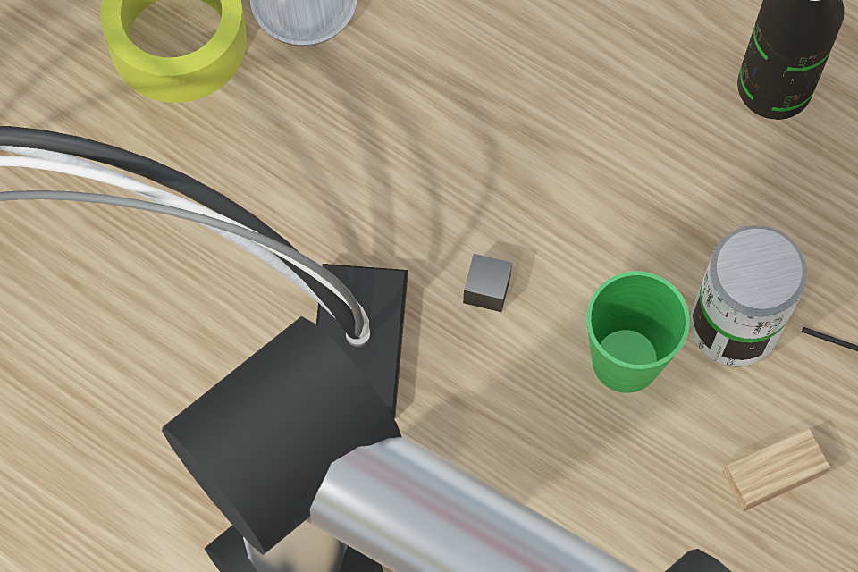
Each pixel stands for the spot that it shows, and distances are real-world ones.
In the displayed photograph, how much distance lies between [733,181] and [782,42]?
5.37 inches

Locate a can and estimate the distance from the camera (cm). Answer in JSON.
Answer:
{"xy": [747, 295], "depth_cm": 144.5}

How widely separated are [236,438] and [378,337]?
516 millimetres

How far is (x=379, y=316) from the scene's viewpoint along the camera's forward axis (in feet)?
5.052

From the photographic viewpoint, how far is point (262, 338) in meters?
1.561

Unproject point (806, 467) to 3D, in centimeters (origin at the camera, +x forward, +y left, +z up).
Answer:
(150.8, -26.6, -12.8)

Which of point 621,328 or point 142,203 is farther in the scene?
point 621,328

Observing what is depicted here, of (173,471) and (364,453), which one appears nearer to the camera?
(364,453)

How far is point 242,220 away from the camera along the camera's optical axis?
142.3cm

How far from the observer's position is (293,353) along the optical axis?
1043 millimetres

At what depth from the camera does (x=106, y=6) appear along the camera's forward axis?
1.598 meters

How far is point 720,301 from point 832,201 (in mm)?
193

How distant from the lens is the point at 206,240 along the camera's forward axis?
1.587 meters

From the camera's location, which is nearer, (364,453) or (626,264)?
(364,453)

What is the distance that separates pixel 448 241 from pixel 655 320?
169 mm

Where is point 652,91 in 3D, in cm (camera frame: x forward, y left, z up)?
(162.9, -17.1, 14.8)

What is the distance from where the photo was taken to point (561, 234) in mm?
1590

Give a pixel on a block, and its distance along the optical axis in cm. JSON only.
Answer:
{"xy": [776, 469], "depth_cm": 150.7}

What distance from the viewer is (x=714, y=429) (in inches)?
60.62
